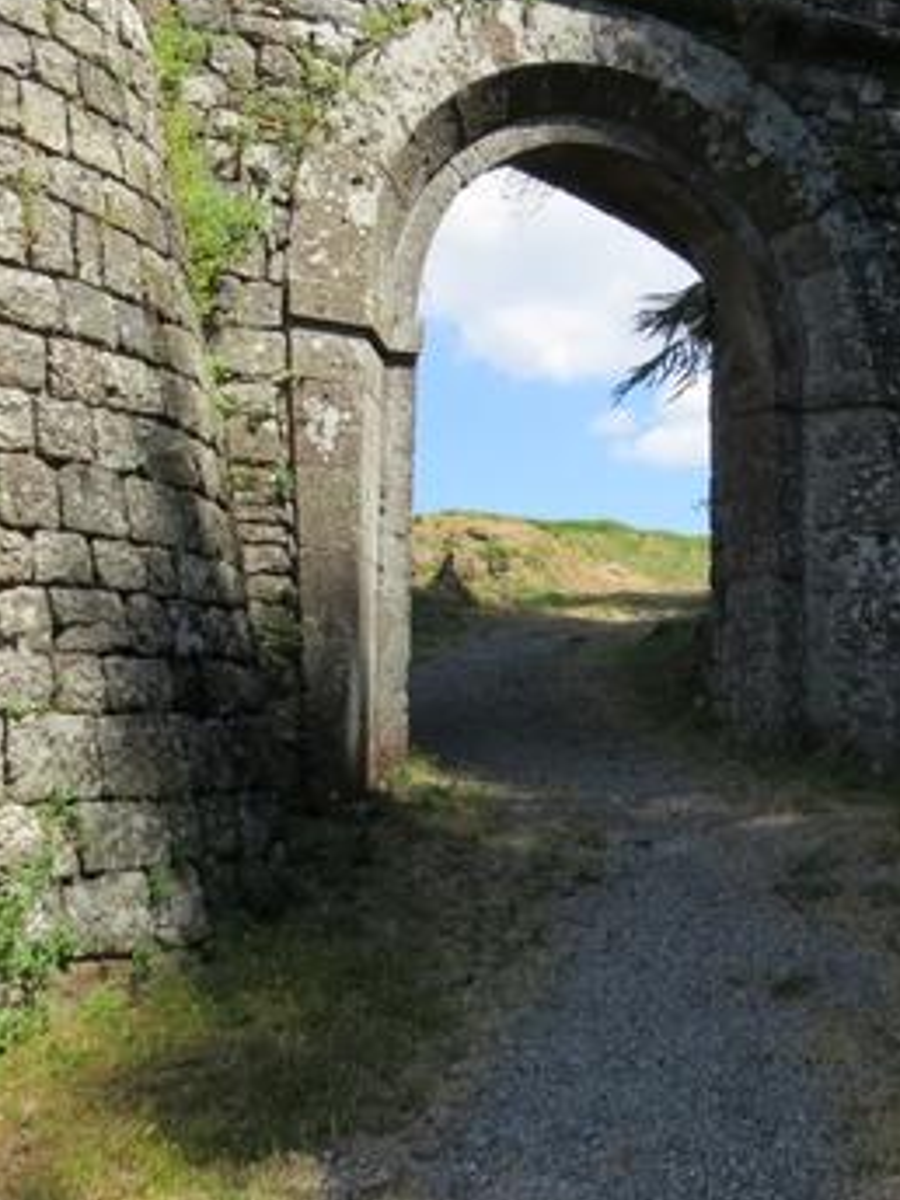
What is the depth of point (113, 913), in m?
4.234
